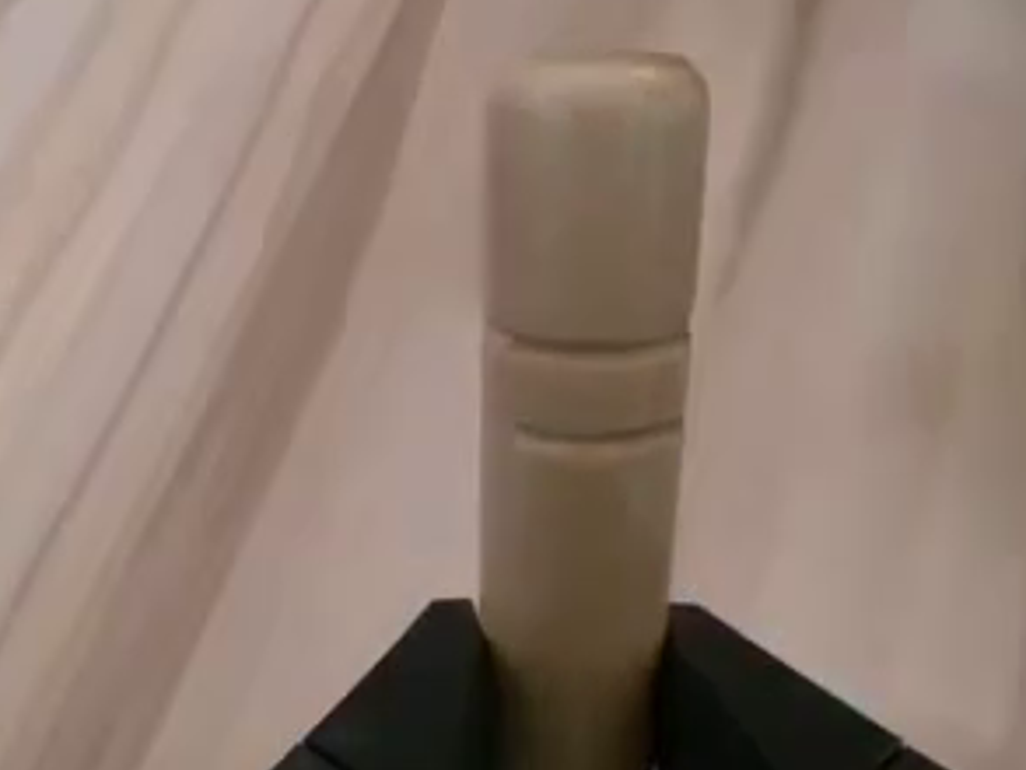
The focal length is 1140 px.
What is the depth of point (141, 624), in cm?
32.0
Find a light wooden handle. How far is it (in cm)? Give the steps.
Location: (590, 355)
Edge pixels: (482, 549), (671, 554)
Apparent size = √((671 - 482)² + (554 - 549)²) = 189 px
True size ≈ 1.5 cm
Distance = focal length × true size / apparent size = 1140 × 1.5 / 189 = 9.0 cm
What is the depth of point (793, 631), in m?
0.356
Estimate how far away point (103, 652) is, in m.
0.316
